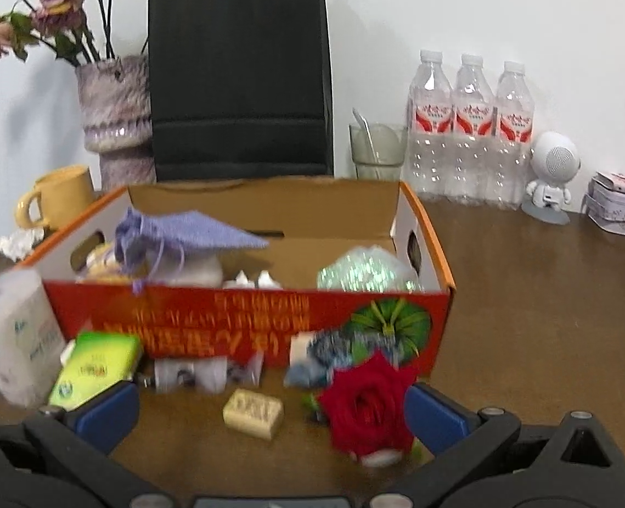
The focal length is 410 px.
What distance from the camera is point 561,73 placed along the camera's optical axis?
1.676 feet

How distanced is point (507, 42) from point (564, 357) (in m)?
0.473

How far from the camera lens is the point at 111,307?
25.7 centimetres

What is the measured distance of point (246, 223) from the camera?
469mm

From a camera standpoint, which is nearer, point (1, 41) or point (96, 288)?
point (96, 288)

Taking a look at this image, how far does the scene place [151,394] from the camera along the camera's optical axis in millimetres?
250

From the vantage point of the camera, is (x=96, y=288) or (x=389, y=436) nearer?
(x=389, y=436)

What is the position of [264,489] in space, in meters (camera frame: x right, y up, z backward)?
(-0.024, -0.124, -0.191)

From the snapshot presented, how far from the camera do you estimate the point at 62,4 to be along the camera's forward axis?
39.0 centimetres

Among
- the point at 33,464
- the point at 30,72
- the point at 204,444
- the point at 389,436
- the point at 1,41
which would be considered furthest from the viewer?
the point at 30,72

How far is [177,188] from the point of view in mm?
452

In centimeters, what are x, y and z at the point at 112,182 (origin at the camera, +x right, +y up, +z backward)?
(-32.1, 12.2, -60.0)

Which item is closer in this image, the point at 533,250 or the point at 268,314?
the point at 268,314

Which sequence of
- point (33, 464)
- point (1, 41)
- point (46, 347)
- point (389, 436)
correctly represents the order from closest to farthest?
point (33, 464)
point (389, 436)
point (46, 347)
point (1, 41)

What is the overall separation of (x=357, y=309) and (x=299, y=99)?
346 millimetres

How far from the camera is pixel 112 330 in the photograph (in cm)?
26.8

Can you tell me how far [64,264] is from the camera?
0.329 meters

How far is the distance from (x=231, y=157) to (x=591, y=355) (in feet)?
1.613

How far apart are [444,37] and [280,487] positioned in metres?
0.602

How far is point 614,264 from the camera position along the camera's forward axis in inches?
16.81

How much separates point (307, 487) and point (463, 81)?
1.803 ft

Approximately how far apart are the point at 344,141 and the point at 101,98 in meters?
0.382

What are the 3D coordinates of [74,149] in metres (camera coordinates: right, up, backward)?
(-0.473, 0.223, -0.707)
